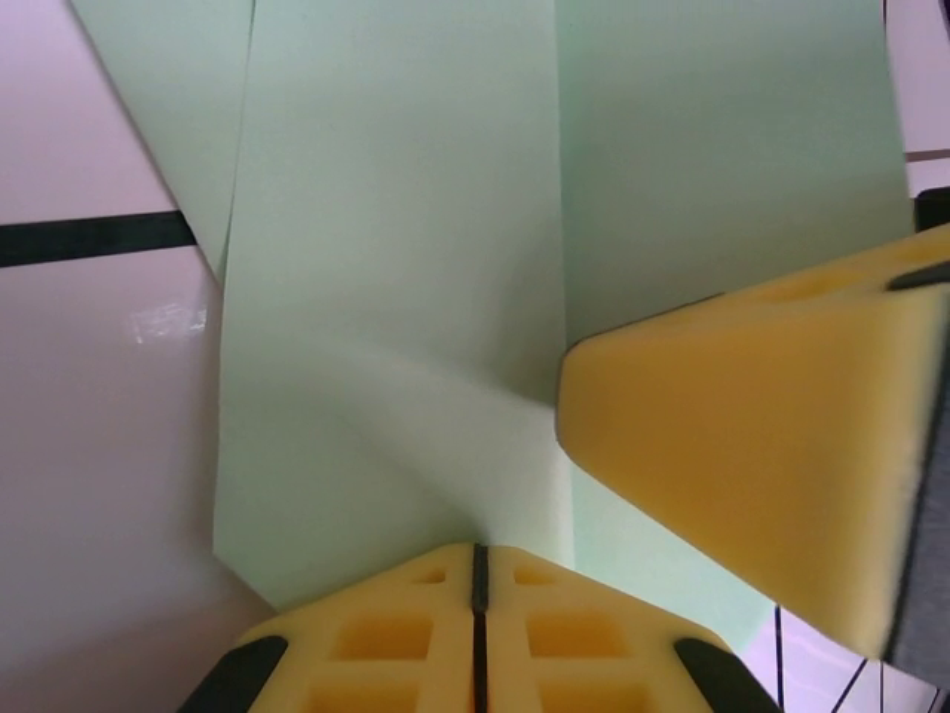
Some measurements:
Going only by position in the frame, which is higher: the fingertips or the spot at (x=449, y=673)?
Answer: The fingertips.
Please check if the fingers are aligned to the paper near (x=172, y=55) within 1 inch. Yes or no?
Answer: No.
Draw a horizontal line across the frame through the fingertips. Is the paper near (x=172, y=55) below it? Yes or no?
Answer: No.
